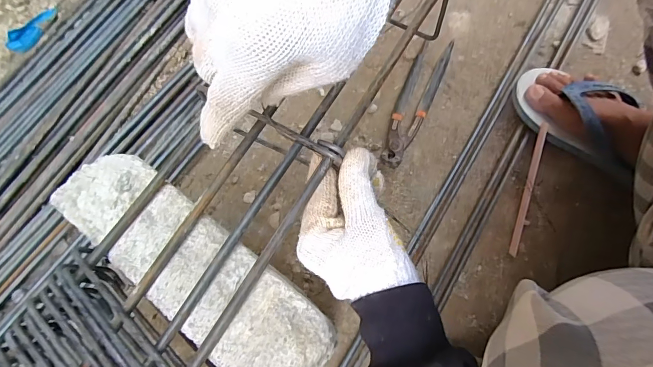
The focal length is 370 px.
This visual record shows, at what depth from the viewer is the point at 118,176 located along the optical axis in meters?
0.311

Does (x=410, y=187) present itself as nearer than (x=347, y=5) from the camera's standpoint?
No

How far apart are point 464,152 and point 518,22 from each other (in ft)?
0.803

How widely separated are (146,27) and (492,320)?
2.124 feet

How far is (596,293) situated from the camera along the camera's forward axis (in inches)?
5.85

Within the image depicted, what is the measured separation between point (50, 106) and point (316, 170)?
47.3cm

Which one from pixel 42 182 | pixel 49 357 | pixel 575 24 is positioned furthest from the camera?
pixel 575 24

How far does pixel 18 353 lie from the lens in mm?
264

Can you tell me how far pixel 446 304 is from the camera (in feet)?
1.499

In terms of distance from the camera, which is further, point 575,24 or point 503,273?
point 575,24

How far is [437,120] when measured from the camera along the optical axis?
53.6cm

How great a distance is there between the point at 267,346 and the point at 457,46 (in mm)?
506

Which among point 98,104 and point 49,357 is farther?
point 98,104

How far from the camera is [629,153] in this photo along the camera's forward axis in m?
0.448

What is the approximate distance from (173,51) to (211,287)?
1.504 feet

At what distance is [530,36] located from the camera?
0.568 meters

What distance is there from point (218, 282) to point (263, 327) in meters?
0.047

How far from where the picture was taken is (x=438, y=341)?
0.805 feet

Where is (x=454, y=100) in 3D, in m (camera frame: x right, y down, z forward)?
(0.189, -0.122, 0.547)

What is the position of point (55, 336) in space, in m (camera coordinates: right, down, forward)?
(-0.191, 0.108, 0.266)

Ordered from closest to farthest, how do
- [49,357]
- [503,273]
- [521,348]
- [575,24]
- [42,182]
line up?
[521,348], [49,357], [503,273], [42,182], [575,24]

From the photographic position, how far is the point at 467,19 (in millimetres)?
586

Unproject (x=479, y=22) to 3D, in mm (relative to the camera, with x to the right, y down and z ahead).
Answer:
(240, -252, 583)
